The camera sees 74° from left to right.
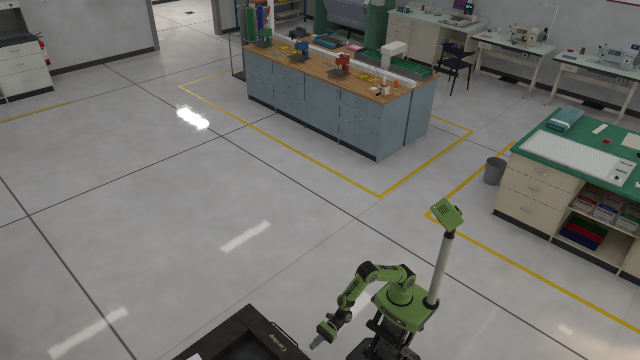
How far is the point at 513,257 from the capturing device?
13.542ft

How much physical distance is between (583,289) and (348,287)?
285.0 centimetres

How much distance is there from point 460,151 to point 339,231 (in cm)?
232.9

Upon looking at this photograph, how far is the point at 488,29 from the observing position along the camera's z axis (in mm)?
7495

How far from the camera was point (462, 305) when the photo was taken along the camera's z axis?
143.58 inches

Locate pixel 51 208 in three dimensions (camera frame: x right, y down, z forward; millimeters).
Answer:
(-2842, 302, 4528)

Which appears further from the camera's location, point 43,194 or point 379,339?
point 43,194

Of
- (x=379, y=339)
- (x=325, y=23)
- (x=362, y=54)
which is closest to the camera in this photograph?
(x=379, y=339)

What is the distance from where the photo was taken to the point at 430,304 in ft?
7.677

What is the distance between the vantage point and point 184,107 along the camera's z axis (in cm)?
653.0

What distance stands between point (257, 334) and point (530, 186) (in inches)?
127.69

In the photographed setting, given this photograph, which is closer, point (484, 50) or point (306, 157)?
point (306, 157)

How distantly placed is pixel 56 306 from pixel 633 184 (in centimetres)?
497.3

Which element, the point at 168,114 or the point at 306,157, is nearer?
the point at 306,157

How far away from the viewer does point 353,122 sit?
17.557 ft

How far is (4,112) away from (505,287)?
22.924 ft

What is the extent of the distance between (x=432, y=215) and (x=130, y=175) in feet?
11.501

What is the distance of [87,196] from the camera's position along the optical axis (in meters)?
4.708

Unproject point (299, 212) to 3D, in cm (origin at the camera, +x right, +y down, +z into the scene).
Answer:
(-22.0, 34.8, 458.6)

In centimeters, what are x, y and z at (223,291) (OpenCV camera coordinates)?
(-83.4, 96.4, 369.8)

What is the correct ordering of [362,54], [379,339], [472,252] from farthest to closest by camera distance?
[362,54]
[472,252]
[379,339]

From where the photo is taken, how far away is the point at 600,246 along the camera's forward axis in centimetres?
411.5

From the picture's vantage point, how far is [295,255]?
4069 millimetres
